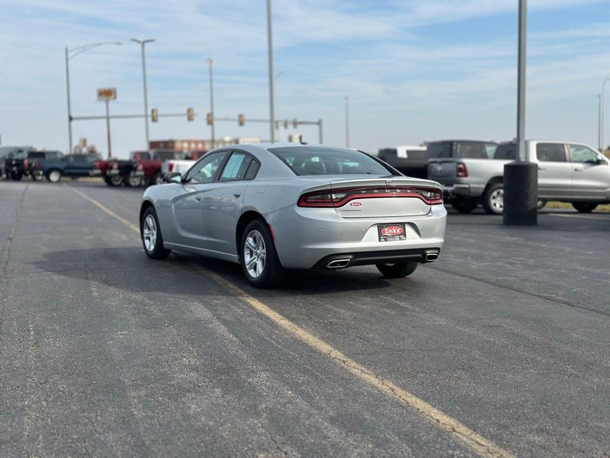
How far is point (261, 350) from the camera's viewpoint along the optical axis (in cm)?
550

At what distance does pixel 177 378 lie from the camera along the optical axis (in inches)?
191

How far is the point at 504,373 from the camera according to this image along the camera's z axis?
493cm

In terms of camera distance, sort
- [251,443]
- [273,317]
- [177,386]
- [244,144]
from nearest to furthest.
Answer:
[251,443] → [177,386] → [273,317] → [244,144]

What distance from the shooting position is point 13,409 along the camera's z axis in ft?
14.1

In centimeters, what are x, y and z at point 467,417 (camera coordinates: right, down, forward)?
(86, 100, 412)

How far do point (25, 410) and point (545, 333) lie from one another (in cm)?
382

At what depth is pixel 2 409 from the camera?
4289mm

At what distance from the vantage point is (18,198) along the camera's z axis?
89.9ft

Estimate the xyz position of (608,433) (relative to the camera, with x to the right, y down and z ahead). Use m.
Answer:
(1.51, 1.02, 3.88)

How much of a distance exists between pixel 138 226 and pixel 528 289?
9.56m

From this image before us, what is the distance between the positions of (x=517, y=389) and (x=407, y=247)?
315 centimetres

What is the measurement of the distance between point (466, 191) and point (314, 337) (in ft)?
45.8

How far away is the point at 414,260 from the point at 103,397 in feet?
13.3

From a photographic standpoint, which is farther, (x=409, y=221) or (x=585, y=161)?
(x=585, y=161)

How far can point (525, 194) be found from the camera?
15.9 metres

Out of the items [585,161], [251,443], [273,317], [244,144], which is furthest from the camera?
[585,161]

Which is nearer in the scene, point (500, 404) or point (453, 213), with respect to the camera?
point (500, 404)

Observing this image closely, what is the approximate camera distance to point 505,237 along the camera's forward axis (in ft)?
44.6

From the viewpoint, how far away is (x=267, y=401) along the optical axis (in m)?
4.39

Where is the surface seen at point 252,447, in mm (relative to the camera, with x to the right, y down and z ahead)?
(-249, 1043, 3721)

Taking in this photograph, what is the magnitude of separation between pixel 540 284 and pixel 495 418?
178 inches

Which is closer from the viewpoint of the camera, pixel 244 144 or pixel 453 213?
pixel 244 144
